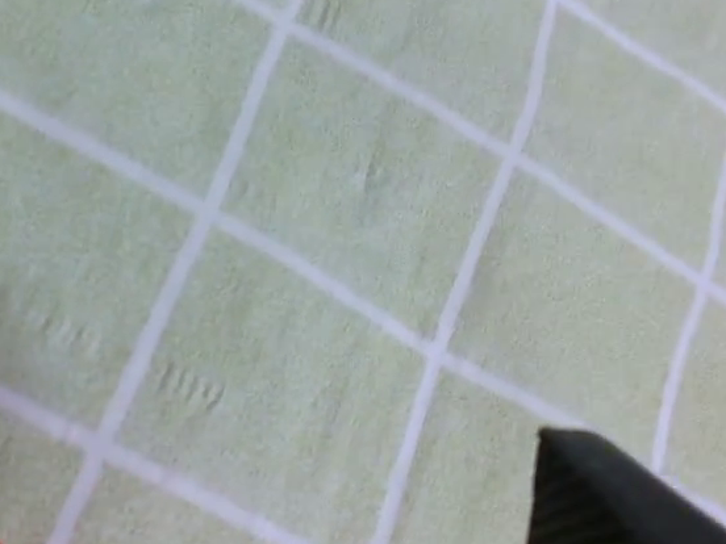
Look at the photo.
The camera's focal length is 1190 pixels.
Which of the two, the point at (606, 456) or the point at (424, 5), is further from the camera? point at (424, 5)
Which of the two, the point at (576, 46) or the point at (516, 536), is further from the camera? point at (576, 46)
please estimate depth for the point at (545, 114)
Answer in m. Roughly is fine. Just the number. 0.22
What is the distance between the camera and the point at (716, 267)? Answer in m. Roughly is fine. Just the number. 0.24
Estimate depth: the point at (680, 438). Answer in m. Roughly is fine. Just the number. 0.22
